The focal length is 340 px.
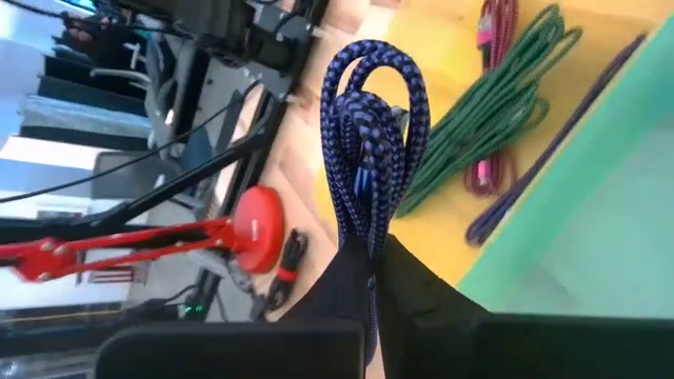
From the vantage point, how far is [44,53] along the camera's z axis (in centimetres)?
395.4

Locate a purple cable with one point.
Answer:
(548, 153)

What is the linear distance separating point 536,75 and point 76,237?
56.4cm

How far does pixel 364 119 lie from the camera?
82 mm

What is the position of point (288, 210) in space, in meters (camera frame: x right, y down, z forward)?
(-0.071, 0.028, 0.526)

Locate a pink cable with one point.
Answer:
(495, 26)

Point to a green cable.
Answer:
(495, 117)

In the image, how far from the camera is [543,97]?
0.25 m

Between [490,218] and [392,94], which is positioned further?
[392,94]

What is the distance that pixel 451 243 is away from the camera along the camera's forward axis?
297 millimetres

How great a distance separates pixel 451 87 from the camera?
0.32 meters

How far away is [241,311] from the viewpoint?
0.61 meters

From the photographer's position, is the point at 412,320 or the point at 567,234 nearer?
the point at 412,320

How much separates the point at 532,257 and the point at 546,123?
0.10 m

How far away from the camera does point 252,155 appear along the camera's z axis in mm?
607

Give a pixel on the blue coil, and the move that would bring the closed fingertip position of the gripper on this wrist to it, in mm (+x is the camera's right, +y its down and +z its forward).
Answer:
[369, 244], offset (-1, -4, -15)

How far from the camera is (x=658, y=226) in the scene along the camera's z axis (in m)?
0.19

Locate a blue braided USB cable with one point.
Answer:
[371,138]

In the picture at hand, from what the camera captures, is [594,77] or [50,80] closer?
[594,77]

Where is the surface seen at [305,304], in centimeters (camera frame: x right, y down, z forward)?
(-0.5, 2.1, 6.3)

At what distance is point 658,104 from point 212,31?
0.46 m

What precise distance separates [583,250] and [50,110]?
17.602 ft
